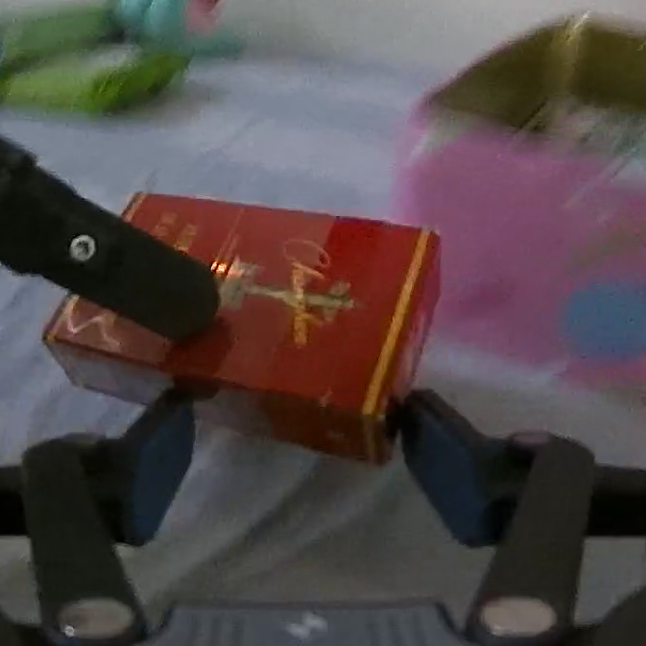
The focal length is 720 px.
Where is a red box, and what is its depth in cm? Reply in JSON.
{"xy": [317, 339], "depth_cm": 13.3}
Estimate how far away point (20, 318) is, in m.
0.223
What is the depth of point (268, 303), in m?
0.141
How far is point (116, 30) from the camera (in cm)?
54.0
